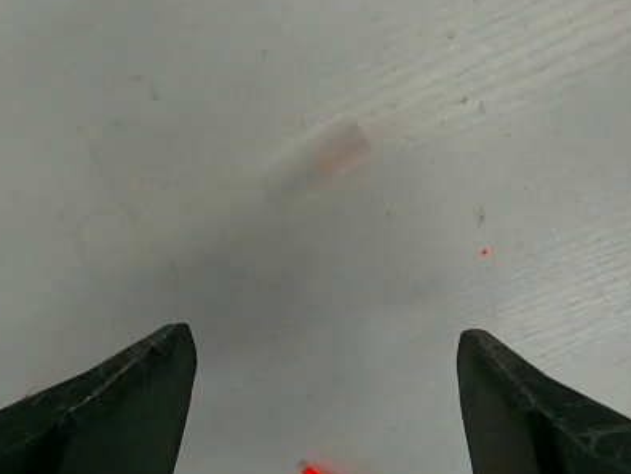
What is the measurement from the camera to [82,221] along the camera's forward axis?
24.8cm

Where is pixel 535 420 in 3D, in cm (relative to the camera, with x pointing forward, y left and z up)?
(8.7, -3.2, -2.6)

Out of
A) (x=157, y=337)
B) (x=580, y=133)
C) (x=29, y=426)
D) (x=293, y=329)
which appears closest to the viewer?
(x=29, y=426)

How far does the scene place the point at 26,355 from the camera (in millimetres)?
258

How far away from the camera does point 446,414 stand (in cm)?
24.2

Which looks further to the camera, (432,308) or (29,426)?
(432,308)

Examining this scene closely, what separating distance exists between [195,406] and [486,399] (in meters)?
0.163

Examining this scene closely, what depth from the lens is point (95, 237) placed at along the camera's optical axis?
248 millimetres

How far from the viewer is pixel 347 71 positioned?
0.230 metres

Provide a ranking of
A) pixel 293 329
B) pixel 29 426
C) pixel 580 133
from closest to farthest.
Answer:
pixel 29 426 → pixel 580 133 → pixel 293 329

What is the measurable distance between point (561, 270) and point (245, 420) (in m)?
0.137

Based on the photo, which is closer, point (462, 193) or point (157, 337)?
point (157, 337)

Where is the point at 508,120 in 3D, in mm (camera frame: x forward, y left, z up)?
(226, -70, 42)

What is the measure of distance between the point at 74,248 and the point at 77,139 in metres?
0.042

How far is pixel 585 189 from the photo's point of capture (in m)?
0.226

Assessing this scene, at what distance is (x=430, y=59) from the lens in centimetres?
22.7

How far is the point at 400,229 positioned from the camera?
23.5 cm

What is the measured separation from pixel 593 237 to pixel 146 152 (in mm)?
170

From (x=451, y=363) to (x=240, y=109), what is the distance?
125 mm

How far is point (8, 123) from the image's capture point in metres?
0.246

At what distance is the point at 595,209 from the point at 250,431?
159 mm

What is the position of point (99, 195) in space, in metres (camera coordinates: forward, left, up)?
(0.246, 0.083, 0.016)
